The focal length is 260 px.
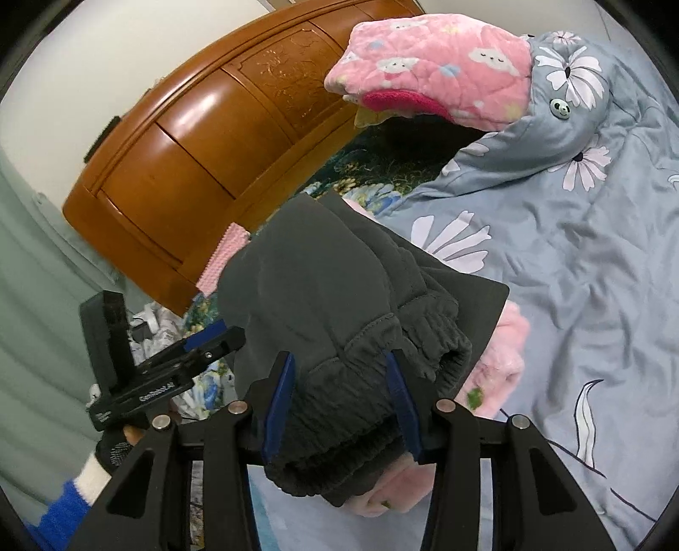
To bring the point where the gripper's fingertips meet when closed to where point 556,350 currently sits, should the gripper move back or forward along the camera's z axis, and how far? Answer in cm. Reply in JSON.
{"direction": "forward", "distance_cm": 5.0}

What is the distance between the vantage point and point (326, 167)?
29.71 inches

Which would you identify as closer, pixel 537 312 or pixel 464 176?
pixel 537 312

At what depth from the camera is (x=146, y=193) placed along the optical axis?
55.8 centimetres

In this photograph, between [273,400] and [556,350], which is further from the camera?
[556,350]

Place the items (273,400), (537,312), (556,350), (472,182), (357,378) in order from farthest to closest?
1. (472,182)
2. (537,312)
3. (556,350)
4. (357,378)
5. (273,400)

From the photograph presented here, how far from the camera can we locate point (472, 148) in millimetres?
313

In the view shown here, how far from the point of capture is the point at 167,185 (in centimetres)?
58.3

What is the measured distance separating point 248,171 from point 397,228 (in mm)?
541

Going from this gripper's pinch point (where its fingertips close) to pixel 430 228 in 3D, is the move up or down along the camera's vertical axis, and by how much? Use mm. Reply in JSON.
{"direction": "up", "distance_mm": 128}

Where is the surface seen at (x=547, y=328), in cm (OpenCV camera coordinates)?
(20.9, 3.8, 19.6)

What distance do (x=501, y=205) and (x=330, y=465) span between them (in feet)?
1.17

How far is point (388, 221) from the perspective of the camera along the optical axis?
41.4 centimetres

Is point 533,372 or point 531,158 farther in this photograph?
point 531,158

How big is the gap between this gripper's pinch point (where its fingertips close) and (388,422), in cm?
3.9

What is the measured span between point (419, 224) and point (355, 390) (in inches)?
12.52

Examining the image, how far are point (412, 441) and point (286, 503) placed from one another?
284 mm

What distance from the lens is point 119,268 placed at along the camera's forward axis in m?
0.60

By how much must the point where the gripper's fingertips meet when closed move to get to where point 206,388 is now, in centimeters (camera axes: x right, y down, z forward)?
(-28.0, 17.0, 34.4)

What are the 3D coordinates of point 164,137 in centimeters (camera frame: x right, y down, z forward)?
(-49.9, -43.8, 52.2)

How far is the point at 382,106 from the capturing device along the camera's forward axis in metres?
0.36

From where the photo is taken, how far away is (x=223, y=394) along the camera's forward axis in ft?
1.42

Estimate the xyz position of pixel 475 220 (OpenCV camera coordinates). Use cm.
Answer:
(18.8, -9.7, 31.3)

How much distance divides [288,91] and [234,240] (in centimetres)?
50.7

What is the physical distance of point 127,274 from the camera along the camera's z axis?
618 mm

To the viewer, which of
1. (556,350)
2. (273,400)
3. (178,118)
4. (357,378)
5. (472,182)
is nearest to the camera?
(273,400)

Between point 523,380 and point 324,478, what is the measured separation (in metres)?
0.20
